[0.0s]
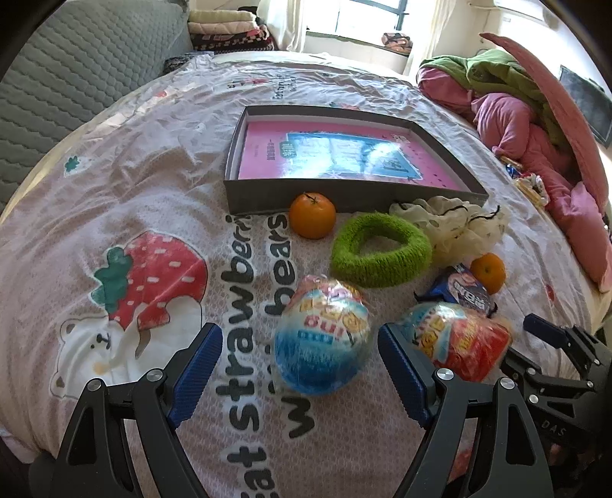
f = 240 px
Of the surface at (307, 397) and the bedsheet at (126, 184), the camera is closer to the surface at (307, 397).
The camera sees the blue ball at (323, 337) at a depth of 103 mm.
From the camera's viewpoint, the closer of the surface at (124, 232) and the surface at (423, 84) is the surface at (124, 232).
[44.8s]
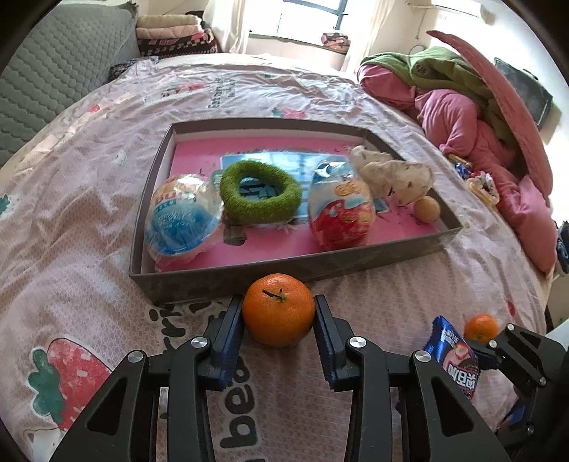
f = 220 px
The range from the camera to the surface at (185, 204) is 116 mm.
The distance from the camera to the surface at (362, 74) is 726 mm.
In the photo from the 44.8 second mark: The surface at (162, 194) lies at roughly 118 mm from the camera.
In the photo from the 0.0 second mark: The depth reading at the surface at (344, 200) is 205 mm.
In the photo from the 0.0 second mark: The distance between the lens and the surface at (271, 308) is 153 mm.
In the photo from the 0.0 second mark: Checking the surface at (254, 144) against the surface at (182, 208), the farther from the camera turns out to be the surface at (254, 144).
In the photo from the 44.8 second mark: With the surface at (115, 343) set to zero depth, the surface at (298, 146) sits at 183 mm.
